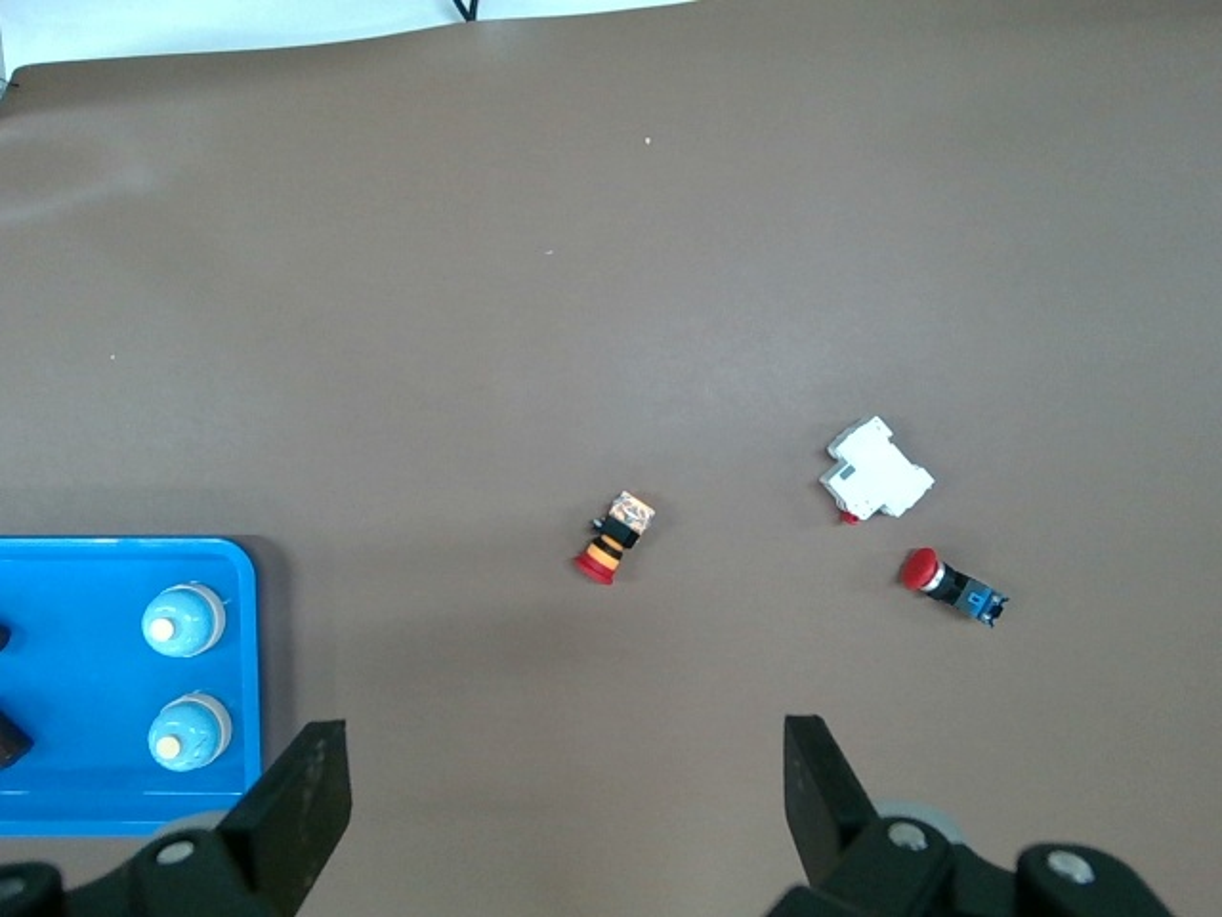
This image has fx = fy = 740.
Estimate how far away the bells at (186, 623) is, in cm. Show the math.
Real size ~ 6.1 cm
Edge pixels: (159, 595), (210, 647)
Size in pixels = sqrt((210 - 159)**2 + (647 - 595)**2) = 73 px
Distance = focal length * real size / size in pixels = 740 * 6.1 / 73 = 61.8 cm
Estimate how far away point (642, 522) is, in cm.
62.2
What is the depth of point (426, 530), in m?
0.656
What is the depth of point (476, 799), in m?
0.662
